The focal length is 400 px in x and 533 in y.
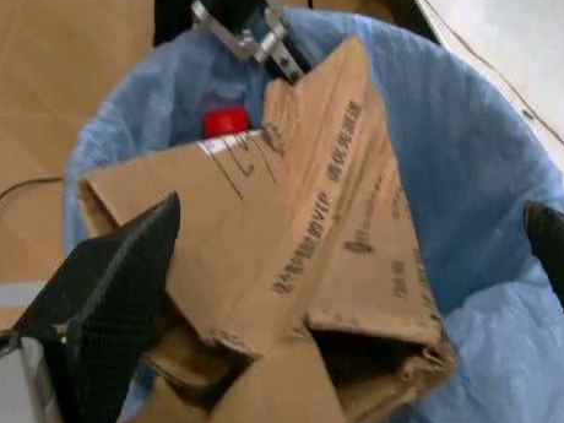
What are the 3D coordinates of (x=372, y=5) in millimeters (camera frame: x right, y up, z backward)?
(485, 827, -2086)

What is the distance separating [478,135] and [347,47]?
87 mm

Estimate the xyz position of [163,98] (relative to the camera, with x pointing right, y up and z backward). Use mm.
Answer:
(-66, 47, -227)

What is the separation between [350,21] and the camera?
25.5cm

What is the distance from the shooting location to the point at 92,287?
82 mm

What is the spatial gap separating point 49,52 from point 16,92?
19.3 cm

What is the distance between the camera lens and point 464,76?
230mm

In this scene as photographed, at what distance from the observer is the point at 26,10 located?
152.5cm

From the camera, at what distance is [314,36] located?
0.261 m

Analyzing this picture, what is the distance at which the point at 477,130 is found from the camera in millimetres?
226

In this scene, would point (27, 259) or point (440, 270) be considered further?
point (27, 259)

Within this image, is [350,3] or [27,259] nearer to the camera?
[27,259]

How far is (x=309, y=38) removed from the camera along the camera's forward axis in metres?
0.261

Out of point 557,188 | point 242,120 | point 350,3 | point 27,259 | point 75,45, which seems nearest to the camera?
point 557,188

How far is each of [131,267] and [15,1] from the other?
1.840 metres

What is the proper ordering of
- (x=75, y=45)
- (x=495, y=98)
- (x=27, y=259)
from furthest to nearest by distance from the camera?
(x=75, y=45), (x=27, y=259), (x=495, y=98)

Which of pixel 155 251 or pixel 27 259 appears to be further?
pixel 27 259

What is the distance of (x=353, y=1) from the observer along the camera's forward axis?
6.739 ft

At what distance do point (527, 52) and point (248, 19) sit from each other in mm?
334

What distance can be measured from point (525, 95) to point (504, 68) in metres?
0.032

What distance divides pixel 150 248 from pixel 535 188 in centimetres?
18.4

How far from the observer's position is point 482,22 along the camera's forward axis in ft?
1.368

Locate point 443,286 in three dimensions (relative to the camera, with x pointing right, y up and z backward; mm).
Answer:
(109, -38, -262)
